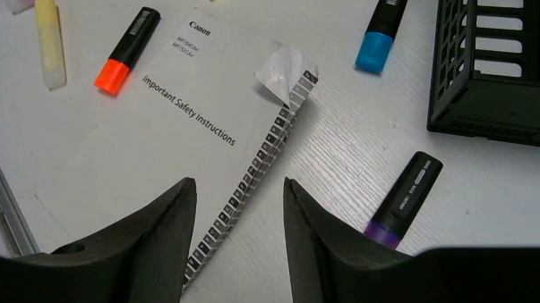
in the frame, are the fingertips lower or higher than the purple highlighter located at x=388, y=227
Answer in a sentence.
The fingertips are higher in the frame.
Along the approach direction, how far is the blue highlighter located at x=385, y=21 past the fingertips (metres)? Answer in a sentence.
For the fingertips to be even with the blue highlighter located at x=385, y=21, the arm must advance 0.220 metres.
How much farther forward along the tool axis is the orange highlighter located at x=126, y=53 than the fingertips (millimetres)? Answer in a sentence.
The fingertips would draw level with the orange highlighter located at x=126, y=53 after a forward move of 230 millimetres.
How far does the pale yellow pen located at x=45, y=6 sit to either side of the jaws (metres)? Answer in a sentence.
The left-right offset of the pale yellow pen located at x=45, y=6 with respect to the end effector is 0.241 metres left.
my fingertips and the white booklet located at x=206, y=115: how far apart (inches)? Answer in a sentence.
The white booklet located at x=206, y=115 lies roughly 7.7 inches from the fingertips.
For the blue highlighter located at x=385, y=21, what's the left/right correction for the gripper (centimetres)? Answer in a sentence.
The TCP must translate sideways to align with the blue highlighter located at x=385, y=21, by 12.9 centimetres right.
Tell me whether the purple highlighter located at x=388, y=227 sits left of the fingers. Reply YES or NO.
NO
